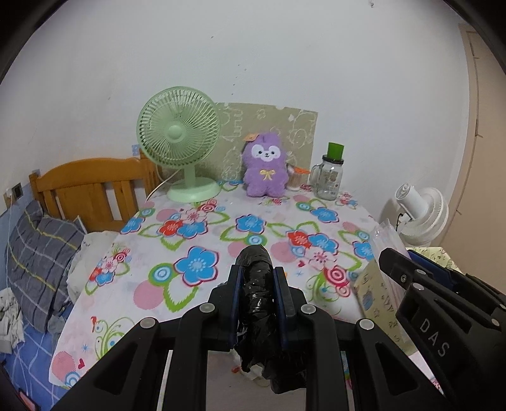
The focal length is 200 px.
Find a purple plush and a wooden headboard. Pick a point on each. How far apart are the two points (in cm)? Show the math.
Purple plush: at (264, 156), depth ≈ 58.0 cm
Wooden headboard: at (88, 187), depth ≈ 62.4 cm
Gap across the image ≈ 77.4 cm
Depth gap = 62.4 - 58.0 = 4.4 cm
Total distance = √(gap across the image² + depth gap²) = √(77.4² + 4.4²) = 77.5 cm
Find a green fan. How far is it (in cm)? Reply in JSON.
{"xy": [178, 124], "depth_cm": 38.8}
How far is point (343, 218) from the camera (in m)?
0.522
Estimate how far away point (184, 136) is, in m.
0.410
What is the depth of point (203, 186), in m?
0.599
